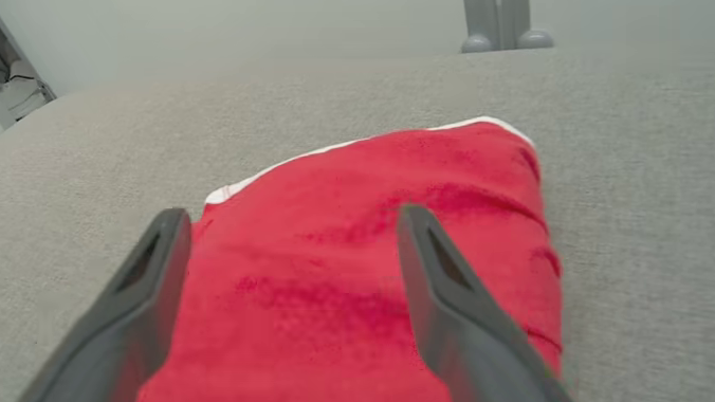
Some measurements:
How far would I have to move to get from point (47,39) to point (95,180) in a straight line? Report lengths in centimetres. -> approximately 84.5 cm
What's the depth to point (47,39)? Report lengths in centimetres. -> approximately 102.7 cm
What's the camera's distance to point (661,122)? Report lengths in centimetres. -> approximately 29.7 cm
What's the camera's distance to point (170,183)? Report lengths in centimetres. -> approximately 36.3 cm
